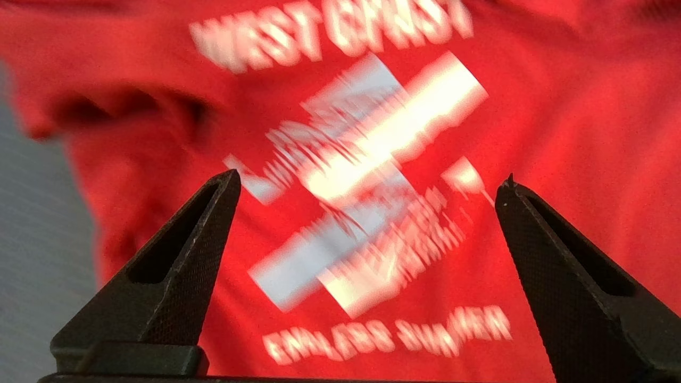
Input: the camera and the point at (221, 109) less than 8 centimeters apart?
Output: No.
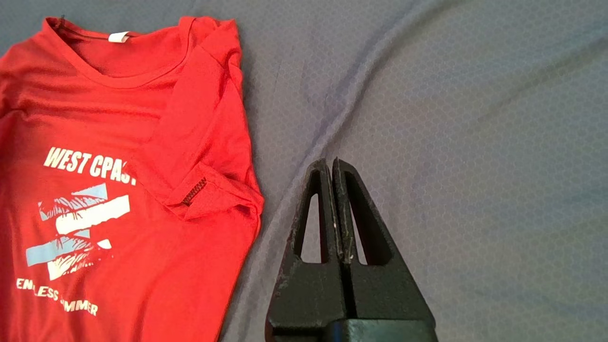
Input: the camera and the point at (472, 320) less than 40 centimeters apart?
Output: Yes.
